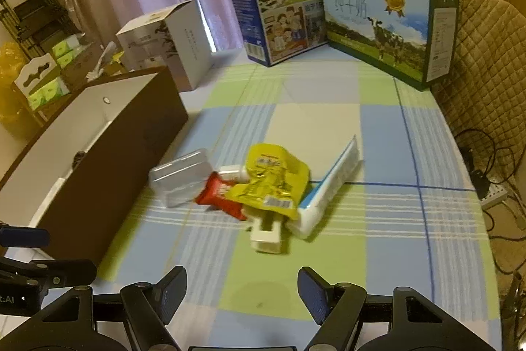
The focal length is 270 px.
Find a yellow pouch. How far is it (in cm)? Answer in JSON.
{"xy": [278, 176], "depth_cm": 30.0}
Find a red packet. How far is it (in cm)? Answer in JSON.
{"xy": [213, 193], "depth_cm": 33.2}
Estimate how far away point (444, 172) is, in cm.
29.2
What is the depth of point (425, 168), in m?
0.305
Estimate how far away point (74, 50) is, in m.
1.096
